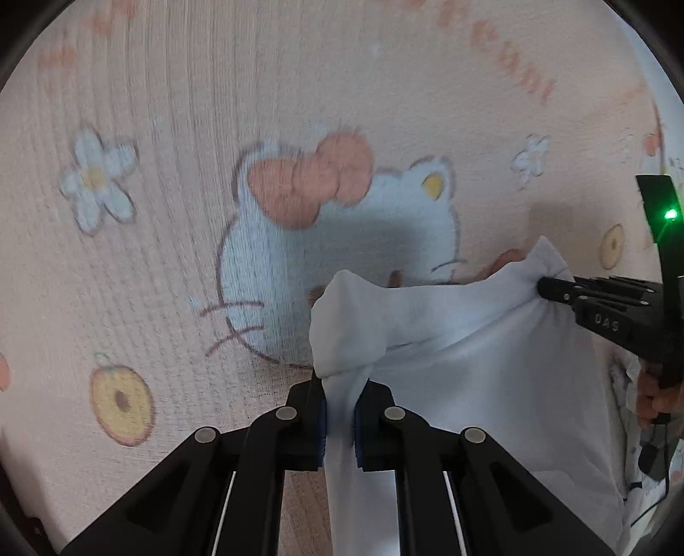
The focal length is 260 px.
pixel x=204, y=336 distance from the pink waffle-textured blanket located at x=171, y=265 - 4.6 cm.
pixel x=353, y=429–pixel x=271, y=317 distance - 8.0 cm.
deeper object, pixel x=204, y=336 vs pixel x=353, y=429 - Pixel x=204, y=336.
